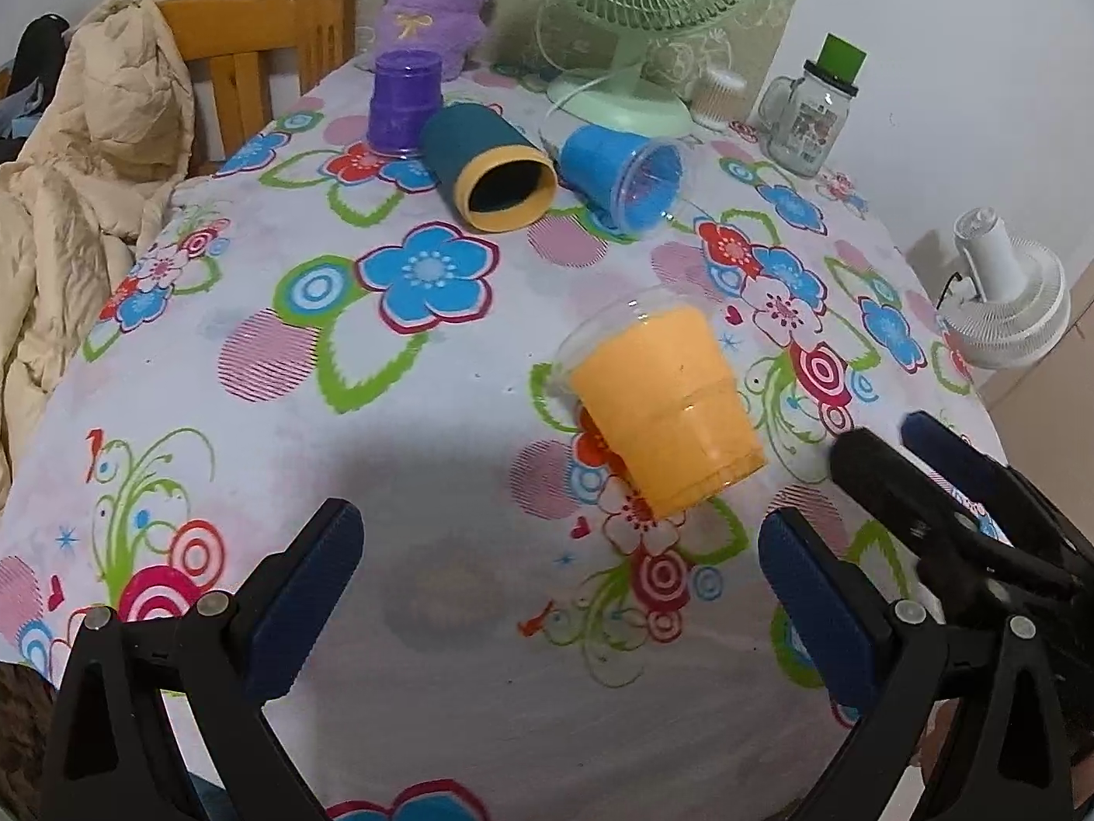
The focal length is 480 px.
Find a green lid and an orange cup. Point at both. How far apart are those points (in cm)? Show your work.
Green lid: at (838, 57), depth ≈ 38.9 cm
Orange cup: at (649, 372), depth ≈ 16.5 cm
Gap across the image ≈ 45.7 cm
Depth gap = 38.9 − 16.5 = 22.4 cm
Total distance = √(gap across the image² + depth gap²) = √(45.7² + 22.4²) = 50.9 cm
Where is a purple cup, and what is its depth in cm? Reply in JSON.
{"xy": [407, 95], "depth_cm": 30.6}
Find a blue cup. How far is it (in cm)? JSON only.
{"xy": [627, 175], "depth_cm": 28.4}
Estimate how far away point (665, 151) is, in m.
0.31
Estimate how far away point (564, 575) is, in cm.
18.1
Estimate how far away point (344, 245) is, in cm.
27.1
